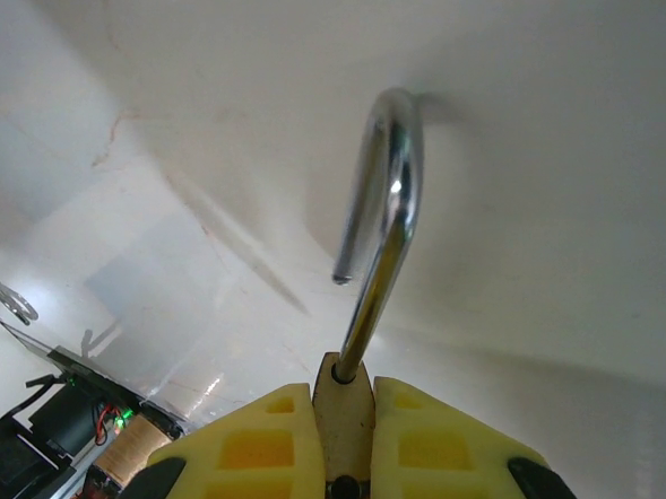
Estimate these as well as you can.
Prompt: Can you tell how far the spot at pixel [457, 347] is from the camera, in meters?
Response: Maybe 0.095 meters.

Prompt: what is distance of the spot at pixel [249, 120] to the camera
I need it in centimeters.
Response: 8.4 centimeters, roughly.

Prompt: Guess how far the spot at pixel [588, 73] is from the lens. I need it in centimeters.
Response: 4.9 centimeters, roughly.

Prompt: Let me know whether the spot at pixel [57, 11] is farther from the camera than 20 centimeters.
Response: Nope

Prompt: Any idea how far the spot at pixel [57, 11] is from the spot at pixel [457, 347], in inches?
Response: About 4.4 inches, straight-line.

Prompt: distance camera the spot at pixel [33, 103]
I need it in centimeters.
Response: 13.0 centimeters, roughly.

